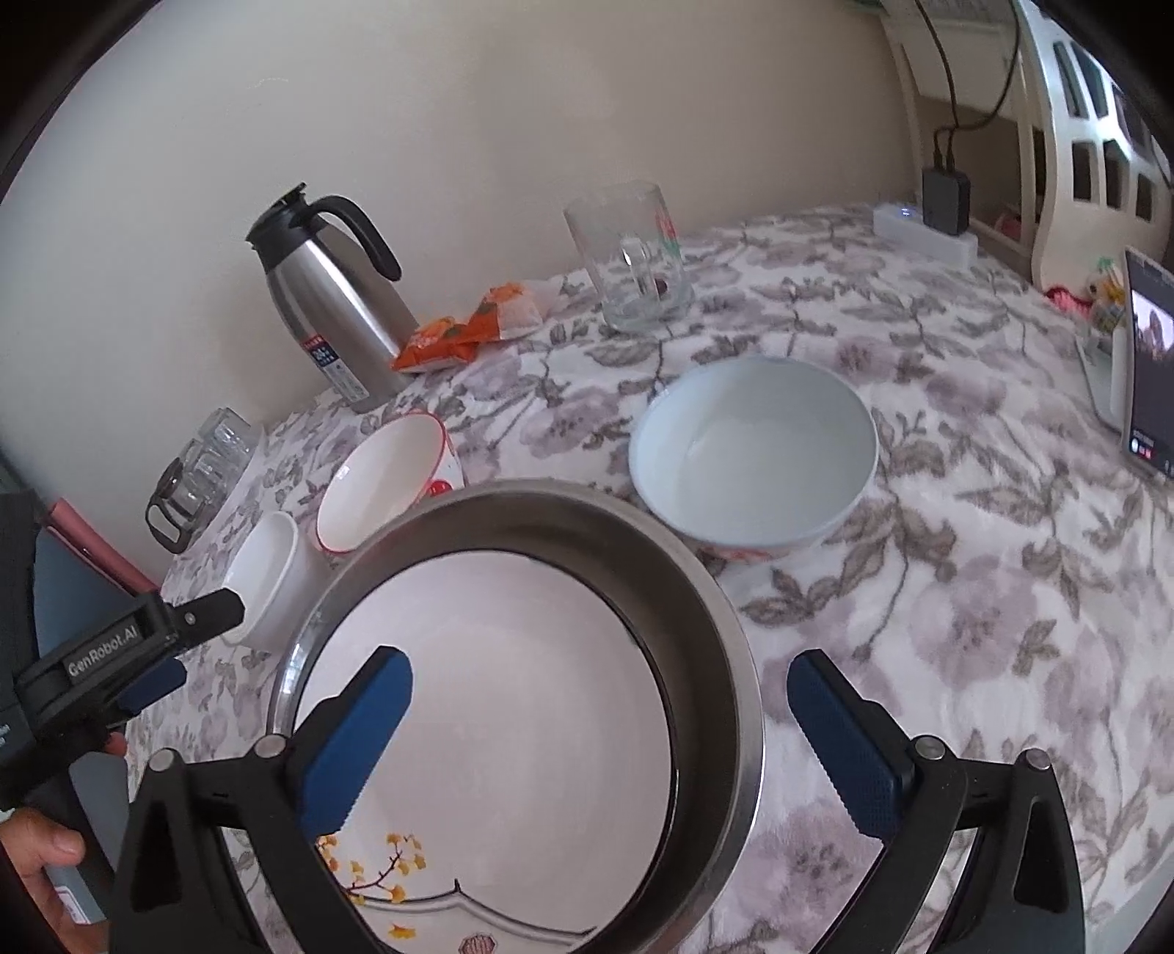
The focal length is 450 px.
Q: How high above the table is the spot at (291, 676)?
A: Its height is 67 millimetres.
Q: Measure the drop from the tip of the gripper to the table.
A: I'd estimate 81 millimetres.
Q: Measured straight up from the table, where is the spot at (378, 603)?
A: Its height is 60 millimetres.
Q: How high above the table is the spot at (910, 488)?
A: Its height is 0 millimetres.
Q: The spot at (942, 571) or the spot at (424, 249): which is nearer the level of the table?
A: The spot at (942, 571) is lower.
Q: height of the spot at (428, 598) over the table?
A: Its height is 54 millimetres.
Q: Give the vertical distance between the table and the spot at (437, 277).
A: It's 57 millimetres up.
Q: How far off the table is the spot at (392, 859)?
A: Its height is 39 millimetres.
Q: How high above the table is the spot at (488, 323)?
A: It's 31 millimetres up.
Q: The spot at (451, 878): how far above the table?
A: It's 35 millimetres up.
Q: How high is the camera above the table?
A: It's 200 millimetres up.
